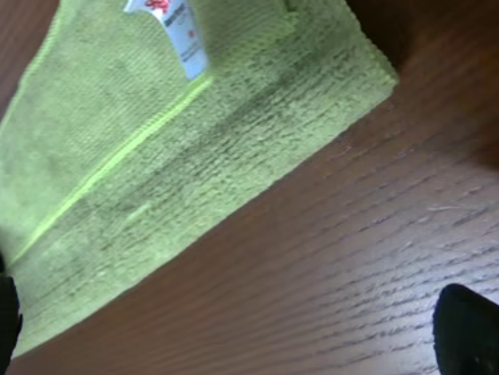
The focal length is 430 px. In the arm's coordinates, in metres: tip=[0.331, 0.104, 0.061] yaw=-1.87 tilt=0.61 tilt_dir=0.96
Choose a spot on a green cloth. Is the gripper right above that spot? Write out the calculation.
Green cloth: at (135, 151)
Where the gripper would land: (338, 213)
Error right in the image ~ -0.085 m
Error up in the image ~ 0.014 m
Image right, in the arm's axes = (cos(yaw), sin(yaw)) = (cos(-1.87), sin(-1.87)) = (-0.295, -0.956)
Image up, in the arm's axes = (-sin(yaw), cos(yaw)) = (0.956, -0.295)
Move = error right * image right + error up * image up = -0.085 * (-0.295, -0.956) + 0.014 * (0.956, -0.295) = (0.038, 0.077) m
Target = tip + move = (0.331, 0.104) + (0.038, 0.077) = (0.369, 0.181) m
Length of the move = sqrt(0.038**2 + 0.077**2) = 0.086 m
Lined up (within 0.02 m)? 0.086 >= 0.02, so no
